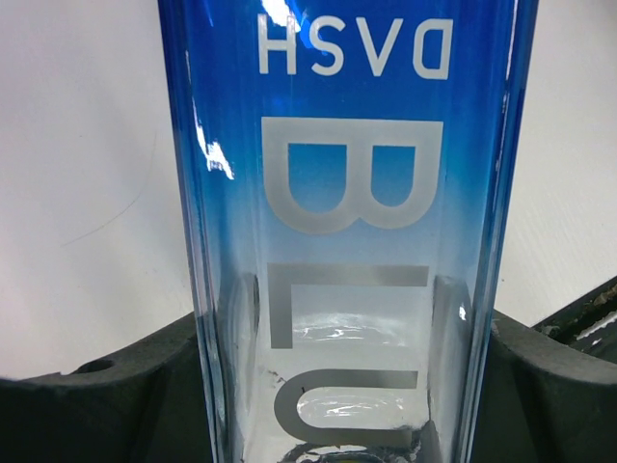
From where this photo was taken, how far away is pixel (211, 116)? [cm] Round it. Format: JSON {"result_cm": 7}
What's the as-the-crow-flies distance from pixel (126, 123) to pixel (211, 116)? [cm] Round it. Format: JSON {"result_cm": 23}
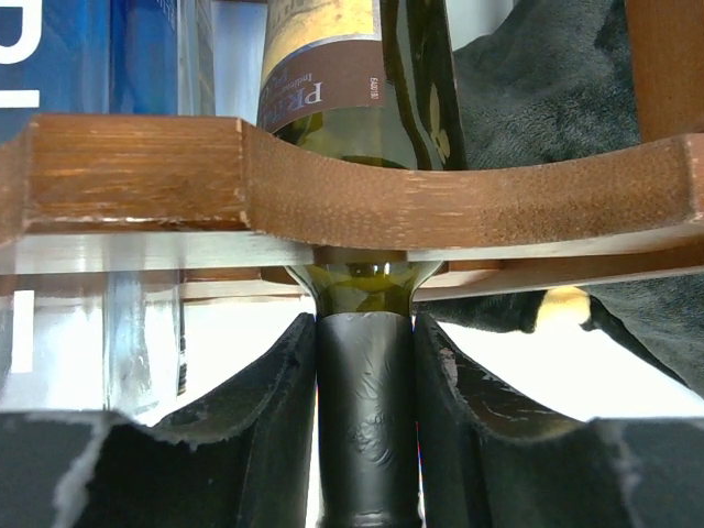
From where this photo was taken, how far away is pixel (241, 312)? [cm] Round it. Format: JSON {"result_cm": 31}
What's the as-the-crow-flies distance from pixel (241, 312) to pixel (436, 430)? [cm] Round it. Format: JSON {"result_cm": 24}
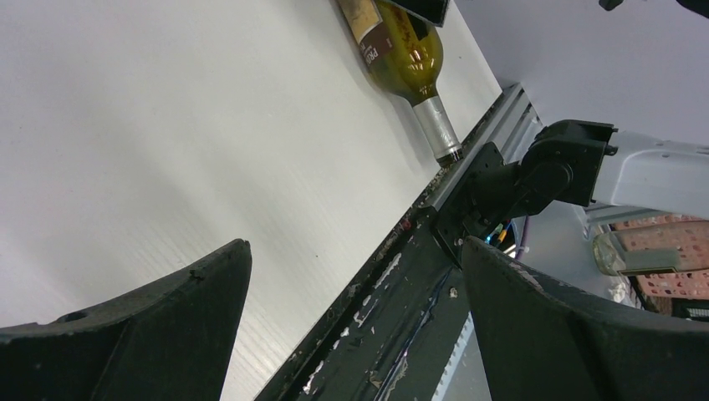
From where this photo was taken, how far away is pixel (354, 284)? [cm] Round it. Format: JSON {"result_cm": 30}
What's the as-the-crow-flies distance from pixel (159, 183) to pixel (684, 70)? [cm] Round it. Format: JSON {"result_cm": 68}
